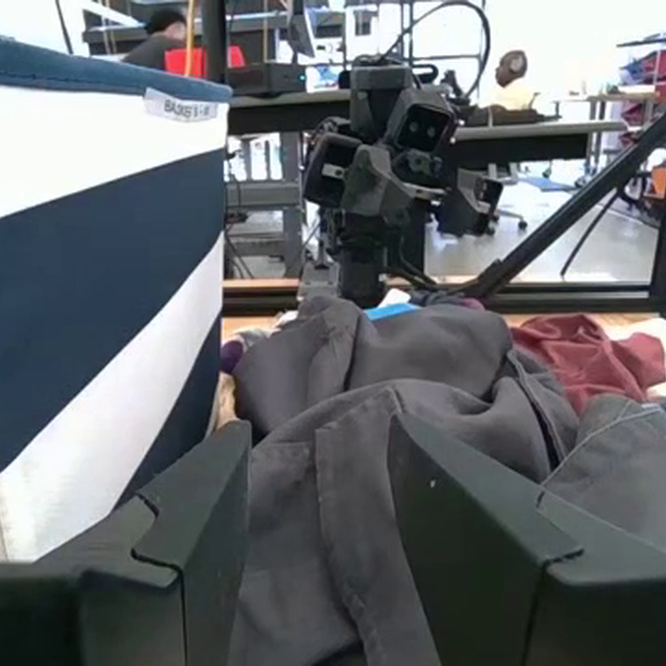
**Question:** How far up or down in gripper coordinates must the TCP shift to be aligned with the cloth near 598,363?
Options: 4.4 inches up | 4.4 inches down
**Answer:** 4.4 inches down

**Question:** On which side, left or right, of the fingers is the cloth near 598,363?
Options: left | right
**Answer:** right

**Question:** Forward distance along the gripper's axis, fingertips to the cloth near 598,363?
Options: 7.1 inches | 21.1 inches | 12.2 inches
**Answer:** 12.2 inches

